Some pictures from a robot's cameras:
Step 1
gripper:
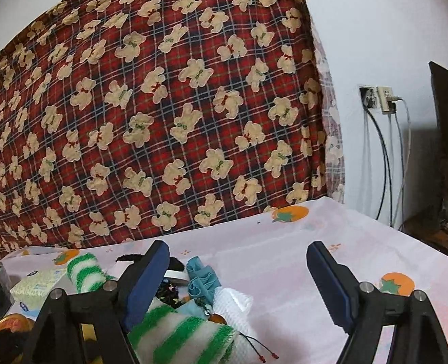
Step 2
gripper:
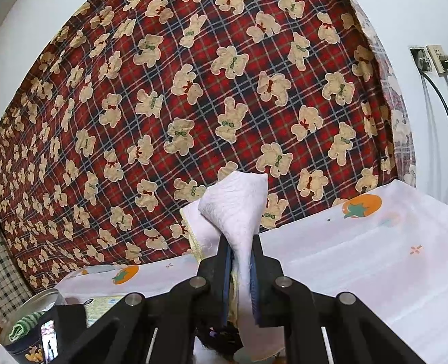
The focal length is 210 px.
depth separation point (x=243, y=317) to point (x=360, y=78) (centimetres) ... 23.5
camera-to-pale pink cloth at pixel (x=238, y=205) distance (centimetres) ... 10.8
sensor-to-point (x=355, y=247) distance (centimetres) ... 26.3
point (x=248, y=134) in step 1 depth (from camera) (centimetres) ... 47.3
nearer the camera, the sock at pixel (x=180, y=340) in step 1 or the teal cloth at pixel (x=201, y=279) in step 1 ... sock
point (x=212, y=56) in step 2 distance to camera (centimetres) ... 34.5
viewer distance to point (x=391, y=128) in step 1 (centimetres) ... 51.2
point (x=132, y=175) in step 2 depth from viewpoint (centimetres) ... 42.9
